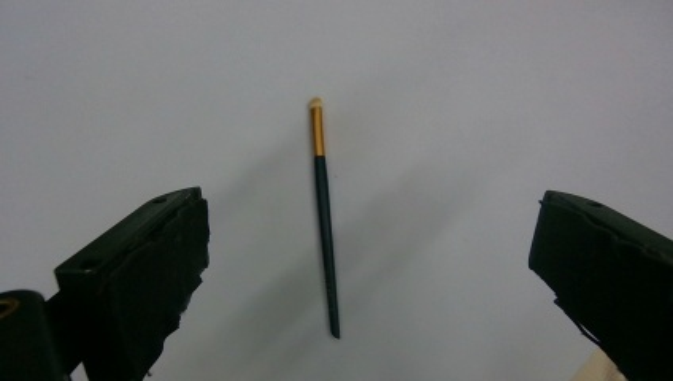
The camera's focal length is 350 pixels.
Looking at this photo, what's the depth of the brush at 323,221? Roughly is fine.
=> About 21cm.
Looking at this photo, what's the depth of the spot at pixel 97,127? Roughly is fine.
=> About 24cm.
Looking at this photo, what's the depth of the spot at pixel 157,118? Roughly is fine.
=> About 24cm.
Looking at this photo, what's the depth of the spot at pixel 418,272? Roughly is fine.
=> About 21cm.
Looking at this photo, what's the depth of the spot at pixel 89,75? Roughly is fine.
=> About 25cm.
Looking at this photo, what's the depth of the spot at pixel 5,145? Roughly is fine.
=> About 23cm.
